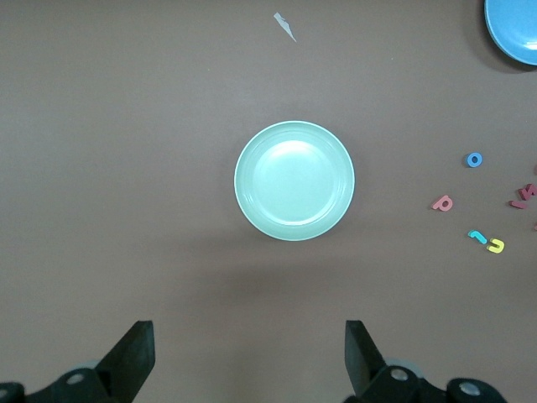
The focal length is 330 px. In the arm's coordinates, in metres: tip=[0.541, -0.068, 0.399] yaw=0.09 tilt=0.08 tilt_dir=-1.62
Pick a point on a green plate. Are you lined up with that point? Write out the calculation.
Green plate: at (294, 171)
Where the gripper would land: (267, 203)
Gap right in the picture ≈ 0.046 m
Gap up in the picture ≈ 0.052 m
Picture right, in the arm's axes = (cos(yaw), sin(yaw)) = (cos(0.09), sin(0.09)) = (0.996, 0.090)
Picture up, in the arm's axes = (-sin(yaw), cos(yaw)) = (-0.090, 0.996)
Move = gap right × picture right + gap up × picture up = 0.046 × (0.996, 0.090) + 0.052 × (-0.090, 0.996) = (0.041, 0.056) m
Goal = tip + move = (0.541, -0.068) + (0.041, 0.056) = (0.582, -0.012) m
Distance to move = √(0.041² + 0.056²) = 0.069 m
Lined up (within 0.02 m)? 0.069 ≥ 0.02, so no
